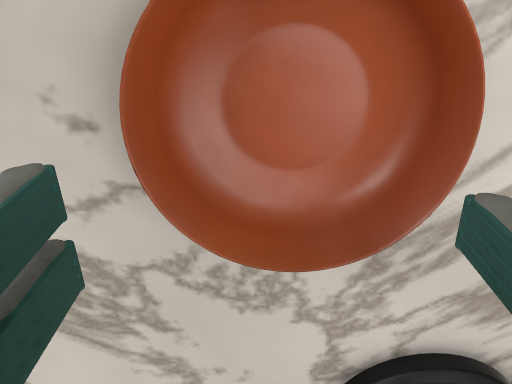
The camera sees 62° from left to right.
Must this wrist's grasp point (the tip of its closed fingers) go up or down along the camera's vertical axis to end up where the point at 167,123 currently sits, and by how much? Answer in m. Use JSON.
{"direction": "up", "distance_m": 0.050}

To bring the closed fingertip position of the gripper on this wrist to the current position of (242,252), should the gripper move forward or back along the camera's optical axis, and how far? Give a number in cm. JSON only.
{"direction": "forward", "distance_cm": 12.1}

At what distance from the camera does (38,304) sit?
11.3cm

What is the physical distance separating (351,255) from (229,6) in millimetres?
155

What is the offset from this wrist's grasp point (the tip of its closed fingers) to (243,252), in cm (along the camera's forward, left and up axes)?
(12.1, 1.0, -2.6)

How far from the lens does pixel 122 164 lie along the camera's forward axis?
0.282 m

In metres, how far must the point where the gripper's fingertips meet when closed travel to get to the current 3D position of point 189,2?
0.133

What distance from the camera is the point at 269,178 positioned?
275 mm

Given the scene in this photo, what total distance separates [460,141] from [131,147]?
0.561 feet

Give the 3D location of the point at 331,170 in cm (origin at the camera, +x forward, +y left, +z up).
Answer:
(27.3, -4.9, 1.4)

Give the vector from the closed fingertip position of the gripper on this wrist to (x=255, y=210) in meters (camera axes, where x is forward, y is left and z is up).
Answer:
(0.142, 0.003, -0.002)

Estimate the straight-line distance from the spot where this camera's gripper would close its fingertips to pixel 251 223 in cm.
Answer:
13.8

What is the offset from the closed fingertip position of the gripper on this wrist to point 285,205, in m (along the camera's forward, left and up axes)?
(0.144, -0.017, 0.001)

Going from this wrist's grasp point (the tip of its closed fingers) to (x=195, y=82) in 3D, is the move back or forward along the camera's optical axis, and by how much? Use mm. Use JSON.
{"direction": "forward", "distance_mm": 112}

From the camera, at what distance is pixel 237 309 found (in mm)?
337

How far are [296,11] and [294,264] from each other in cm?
14.3

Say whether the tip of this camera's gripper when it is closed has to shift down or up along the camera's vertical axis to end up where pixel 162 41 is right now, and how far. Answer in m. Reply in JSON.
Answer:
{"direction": "up", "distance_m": 0.086}

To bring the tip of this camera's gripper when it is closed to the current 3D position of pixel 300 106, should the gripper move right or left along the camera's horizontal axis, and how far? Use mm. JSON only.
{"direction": "right", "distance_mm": 24}

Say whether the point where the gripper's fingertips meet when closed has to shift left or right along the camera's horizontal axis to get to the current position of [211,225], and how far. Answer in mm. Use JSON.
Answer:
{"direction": "left", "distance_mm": 29}

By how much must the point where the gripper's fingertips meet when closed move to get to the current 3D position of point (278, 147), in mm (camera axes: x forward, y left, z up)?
(136, -12, 38)
